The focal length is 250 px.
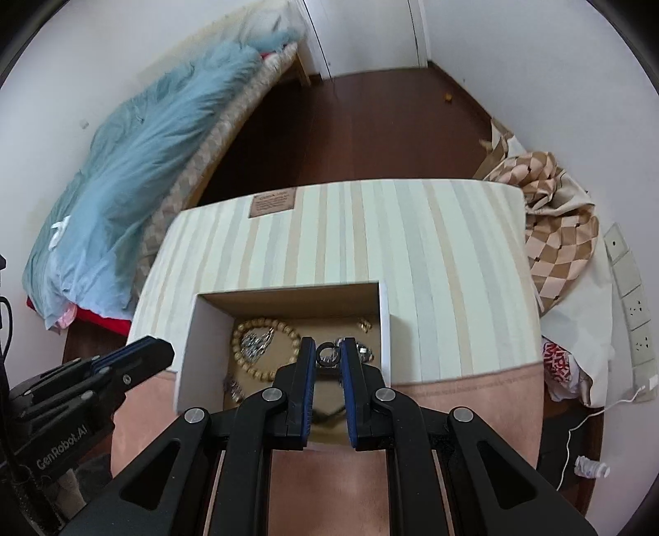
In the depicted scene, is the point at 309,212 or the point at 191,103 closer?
the point at 309,212

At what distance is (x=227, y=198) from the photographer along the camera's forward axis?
1.151 m

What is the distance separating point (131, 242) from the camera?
38.3cm

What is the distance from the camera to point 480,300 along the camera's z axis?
221mm

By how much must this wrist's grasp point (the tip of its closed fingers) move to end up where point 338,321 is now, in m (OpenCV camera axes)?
(0.010, 0.004, 0.120)

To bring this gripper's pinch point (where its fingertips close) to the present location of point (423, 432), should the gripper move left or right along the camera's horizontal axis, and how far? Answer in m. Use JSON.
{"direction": "right", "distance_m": 0.026}

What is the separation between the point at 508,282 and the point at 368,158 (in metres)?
0.977

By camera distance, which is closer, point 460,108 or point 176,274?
point 176,274

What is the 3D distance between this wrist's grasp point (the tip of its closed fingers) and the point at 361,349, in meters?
0.105

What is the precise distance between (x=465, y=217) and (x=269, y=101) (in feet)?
6.935

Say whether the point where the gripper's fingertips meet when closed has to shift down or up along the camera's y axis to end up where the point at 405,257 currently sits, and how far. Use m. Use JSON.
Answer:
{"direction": "up", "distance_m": 0.061}

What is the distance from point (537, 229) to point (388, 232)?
1.691ft

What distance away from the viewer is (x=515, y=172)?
1.520ft

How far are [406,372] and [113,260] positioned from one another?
495mm

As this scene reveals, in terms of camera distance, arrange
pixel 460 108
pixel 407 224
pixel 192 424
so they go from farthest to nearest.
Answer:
1. pixel 460 108
2. pixel 407 224
3. pixel 192 424

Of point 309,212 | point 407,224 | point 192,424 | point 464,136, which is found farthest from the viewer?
point 464,136

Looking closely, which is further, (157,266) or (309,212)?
(157,266)

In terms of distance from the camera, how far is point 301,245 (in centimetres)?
30.9

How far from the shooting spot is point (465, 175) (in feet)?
2.836

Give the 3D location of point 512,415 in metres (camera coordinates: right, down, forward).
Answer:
(0.170, 0.125, 0.163)

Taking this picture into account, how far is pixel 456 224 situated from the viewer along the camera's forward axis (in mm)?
266

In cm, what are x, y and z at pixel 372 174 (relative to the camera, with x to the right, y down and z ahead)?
(18.4, -43.5, 97.5)

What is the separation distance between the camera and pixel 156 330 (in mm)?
314

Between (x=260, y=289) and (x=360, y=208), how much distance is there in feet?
0.568

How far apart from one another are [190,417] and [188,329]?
0.169 m

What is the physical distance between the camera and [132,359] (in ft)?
0.335

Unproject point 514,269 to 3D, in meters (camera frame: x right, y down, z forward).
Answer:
(0.204, -0.011, 0.223)
